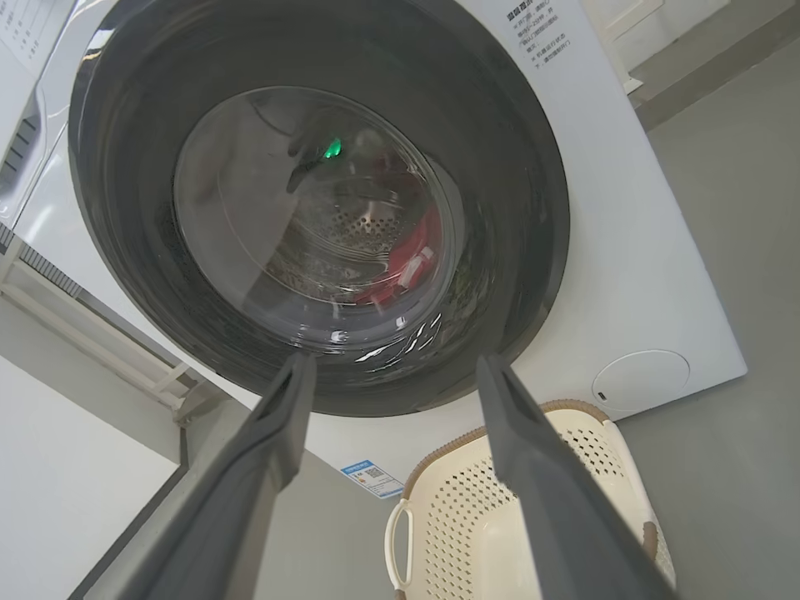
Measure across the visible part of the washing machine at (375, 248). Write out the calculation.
Real size ~ 69.0 cm
Edge pixels: (34, 248), (696, 248)
Apparent size = 696 - 34 = 662 px
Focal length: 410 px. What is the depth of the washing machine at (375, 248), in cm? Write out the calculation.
Depth = focal length * real size / apparent size = 410 * 69.0 / 662 = 42.7 cm
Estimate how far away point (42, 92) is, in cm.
36.2
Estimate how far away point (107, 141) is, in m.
0.346
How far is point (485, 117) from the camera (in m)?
0.284
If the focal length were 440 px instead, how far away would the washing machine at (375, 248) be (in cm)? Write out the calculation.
Depth = focal length * real size / apparent size = 440 * 69.0 / 662 = 45.9 cm
